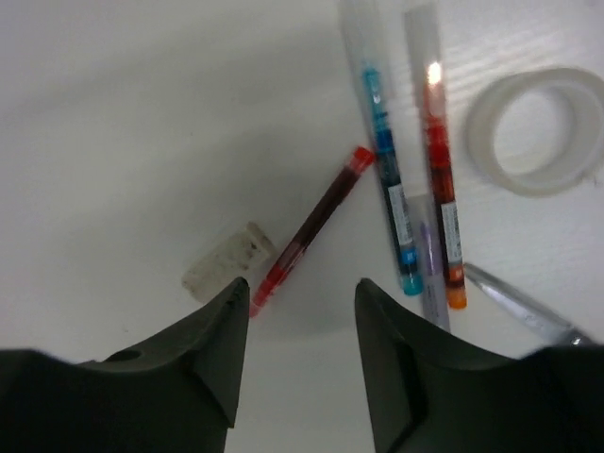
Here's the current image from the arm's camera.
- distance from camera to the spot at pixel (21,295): 24.2 centimeters
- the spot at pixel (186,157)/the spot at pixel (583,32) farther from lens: The spot at pixel (186,157)
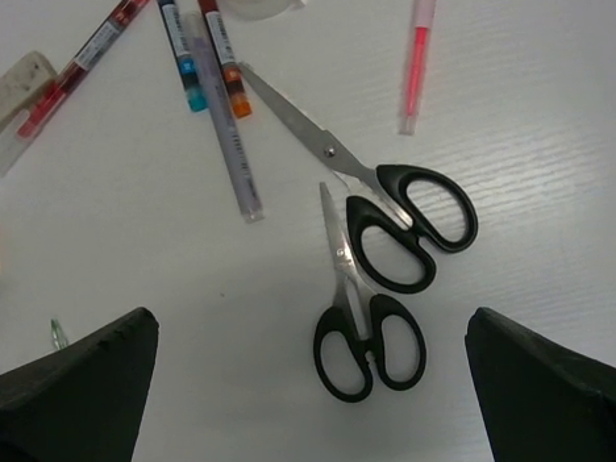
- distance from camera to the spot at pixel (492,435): 12.6 centimeters
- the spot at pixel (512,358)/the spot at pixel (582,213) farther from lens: The spot at pixel (582,213)
